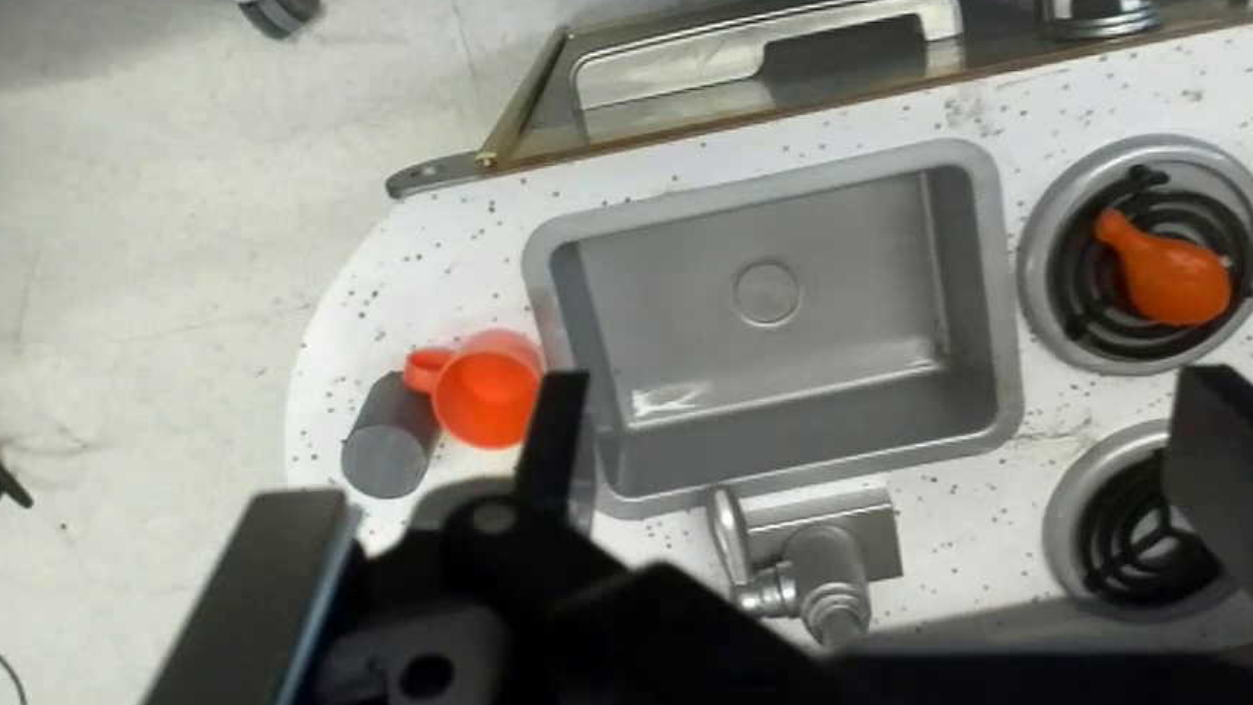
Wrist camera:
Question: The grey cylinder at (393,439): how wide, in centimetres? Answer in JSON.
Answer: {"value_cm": 4.0}

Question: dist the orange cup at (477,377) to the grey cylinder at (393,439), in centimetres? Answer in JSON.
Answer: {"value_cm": 5.1}

